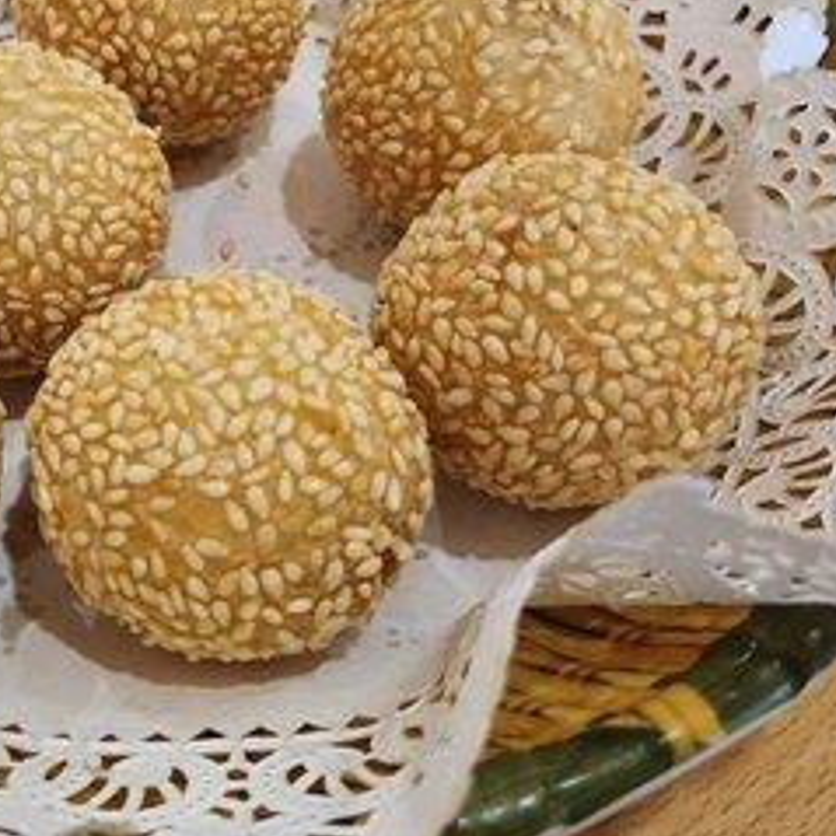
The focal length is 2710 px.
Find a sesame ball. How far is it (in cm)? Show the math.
Location: (229, 466)
Edges: (50, 365), (397, 564)
Apparent size = sqrt((397 - 50)^2 + (564 - 365)^2) = 400 px
Actual size: about 5.3 cm
Depth = focal length * actual size / apparent size = 2710 * 5.3 / 400 = 35.9 cm
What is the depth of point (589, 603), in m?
0.36
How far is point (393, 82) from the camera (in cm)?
41.2
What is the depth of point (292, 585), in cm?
35.5
